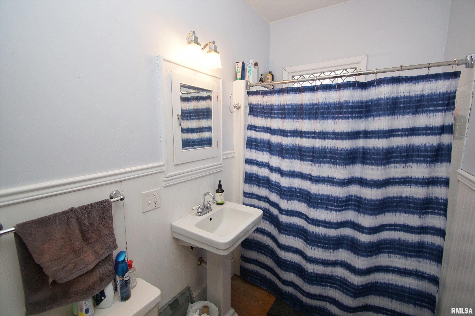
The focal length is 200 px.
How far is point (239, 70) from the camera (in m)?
1.72
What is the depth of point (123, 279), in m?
0.90
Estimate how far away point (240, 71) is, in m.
1.72
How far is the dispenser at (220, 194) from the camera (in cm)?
161.7
